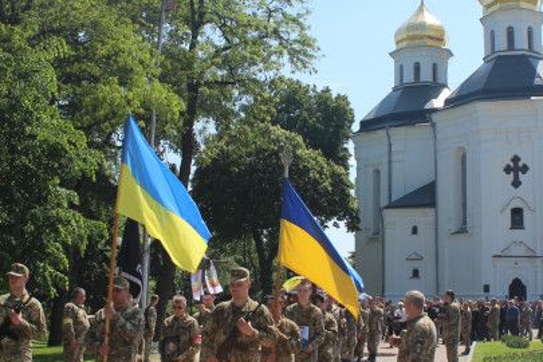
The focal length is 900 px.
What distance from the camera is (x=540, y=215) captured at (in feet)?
159

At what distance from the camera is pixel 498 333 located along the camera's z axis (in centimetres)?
3497

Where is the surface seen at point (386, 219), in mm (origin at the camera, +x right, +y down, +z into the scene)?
(7311, 2421, 56542)

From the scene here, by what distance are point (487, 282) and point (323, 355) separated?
3738 centimetres

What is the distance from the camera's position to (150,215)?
9957 millimetres

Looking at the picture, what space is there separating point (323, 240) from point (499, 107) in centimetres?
4061

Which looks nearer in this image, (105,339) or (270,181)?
(105,339)

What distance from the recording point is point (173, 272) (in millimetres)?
33359

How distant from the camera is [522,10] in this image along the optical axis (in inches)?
2171

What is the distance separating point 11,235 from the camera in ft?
62.3

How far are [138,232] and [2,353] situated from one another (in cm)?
381

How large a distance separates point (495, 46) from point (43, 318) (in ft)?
162

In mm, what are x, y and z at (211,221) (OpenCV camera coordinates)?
(-3513, 2396, 52879)

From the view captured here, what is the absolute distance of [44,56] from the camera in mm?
21117

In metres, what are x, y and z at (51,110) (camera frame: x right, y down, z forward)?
(-4.77, -1.53, 19.80)

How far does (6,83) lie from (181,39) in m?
14.0

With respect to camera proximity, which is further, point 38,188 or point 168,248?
point 38,188

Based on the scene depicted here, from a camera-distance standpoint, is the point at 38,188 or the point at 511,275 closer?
the point at 38,188

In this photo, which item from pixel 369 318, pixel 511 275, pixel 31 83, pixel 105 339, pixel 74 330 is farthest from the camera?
pixel 511 275

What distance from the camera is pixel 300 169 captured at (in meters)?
52.3

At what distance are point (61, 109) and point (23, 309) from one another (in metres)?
17.3

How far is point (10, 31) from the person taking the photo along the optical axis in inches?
948

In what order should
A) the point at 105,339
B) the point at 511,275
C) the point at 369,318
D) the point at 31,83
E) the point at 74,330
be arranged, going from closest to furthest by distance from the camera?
1. the point at 105,339
2. the point at 74,330
3. the point at 31,83
4. the point at 369,318
5. the point at 511,275
